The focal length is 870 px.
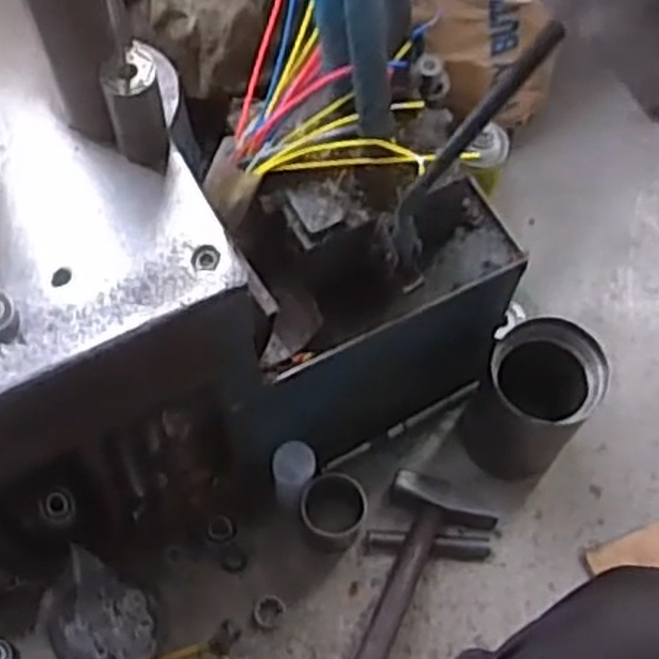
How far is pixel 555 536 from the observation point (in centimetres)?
99.7

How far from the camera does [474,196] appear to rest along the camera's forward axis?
0.89 m

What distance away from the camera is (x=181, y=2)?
0.81 metres

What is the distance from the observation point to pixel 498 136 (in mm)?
1055

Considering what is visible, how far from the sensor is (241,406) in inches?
31.76

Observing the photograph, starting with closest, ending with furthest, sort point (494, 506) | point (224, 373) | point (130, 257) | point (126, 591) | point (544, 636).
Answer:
1. point (544, 636)
2. point (130, 257)
3. point (224, 373)
4. point (126, 591)
5. point (494, 506)

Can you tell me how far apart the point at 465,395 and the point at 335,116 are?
41.3cm

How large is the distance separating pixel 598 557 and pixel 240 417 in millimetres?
455

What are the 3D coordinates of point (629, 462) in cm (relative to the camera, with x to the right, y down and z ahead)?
(35.7, 16.3, 104.6)

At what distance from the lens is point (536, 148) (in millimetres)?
1206

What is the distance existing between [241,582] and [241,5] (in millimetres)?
573

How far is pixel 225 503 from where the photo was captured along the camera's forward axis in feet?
3.20

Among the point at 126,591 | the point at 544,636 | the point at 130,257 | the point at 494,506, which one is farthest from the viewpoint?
the point at 494,506

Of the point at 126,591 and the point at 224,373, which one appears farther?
the point at 126,591

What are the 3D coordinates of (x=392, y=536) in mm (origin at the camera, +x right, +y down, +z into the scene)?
(72, 239, 974)

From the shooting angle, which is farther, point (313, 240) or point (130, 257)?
point (313, 240)

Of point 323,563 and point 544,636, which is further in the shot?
point 323,563

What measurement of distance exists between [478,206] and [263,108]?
0.792ft

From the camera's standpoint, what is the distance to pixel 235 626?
92.7 cm

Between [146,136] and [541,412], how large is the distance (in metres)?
0.56

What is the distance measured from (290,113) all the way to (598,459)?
0.56 meters

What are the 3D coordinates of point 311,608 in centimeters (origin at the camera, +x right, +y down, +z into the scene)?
(-2.0, 31.6, 94.5)

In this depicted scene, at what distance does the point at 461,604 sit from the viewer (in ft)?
3.11
